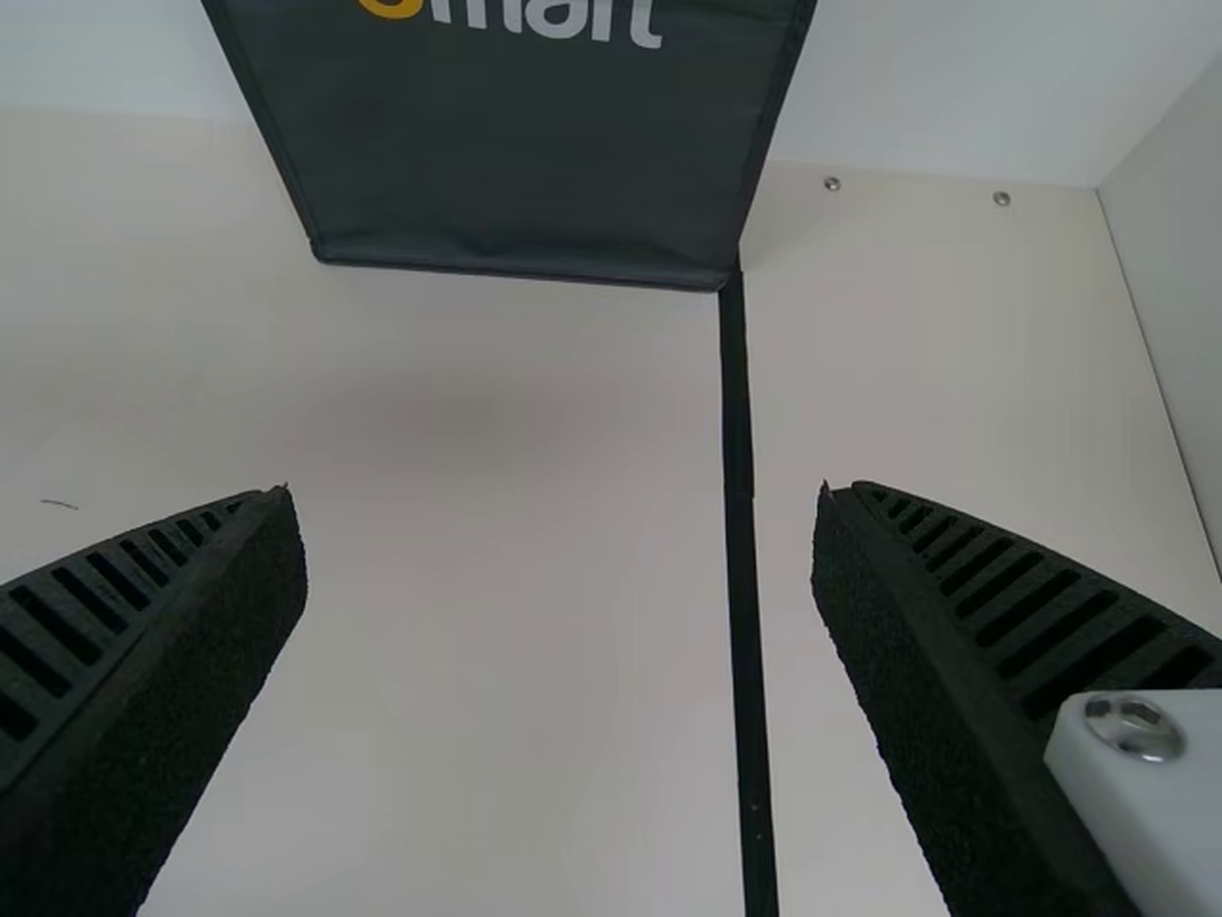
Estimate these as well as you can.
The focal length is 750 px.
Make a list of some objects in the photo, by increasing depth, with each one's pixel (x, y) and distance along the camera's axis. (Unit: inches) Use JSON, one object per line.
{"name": "black strip", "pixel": [230, 41], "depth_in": 14.7}
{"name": "black strip", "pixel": [787, 58], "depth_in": 14.9}
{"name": "black strip", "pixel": [747, 656], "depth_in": 17.1}
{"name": "black strip", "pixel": [331, 253], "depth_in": 20.4}

